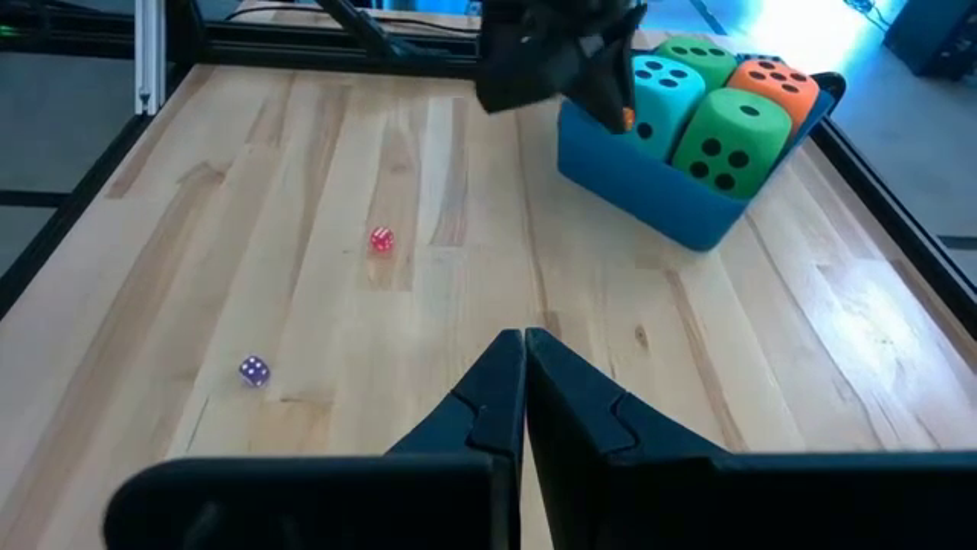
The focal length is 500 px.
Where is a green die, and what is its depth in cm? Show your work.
Location: (735, 138)
Edge pixels: (692, 119), (775, 161)
Apparent span = √((775 - 692)² + (161 - 119)²) = 93 px
Actual span ≈ 7.8 cm
Distance = focal length × actual span / apparent span = 500 × 7.8 / 93 = 41.9 cm
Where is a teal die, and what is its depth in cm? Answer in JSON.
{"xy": [669, 86], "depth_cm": 46.1}
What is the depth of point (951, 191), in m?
2.098
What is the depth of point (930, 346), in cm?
38.4
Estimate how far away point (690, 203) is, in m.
0.411
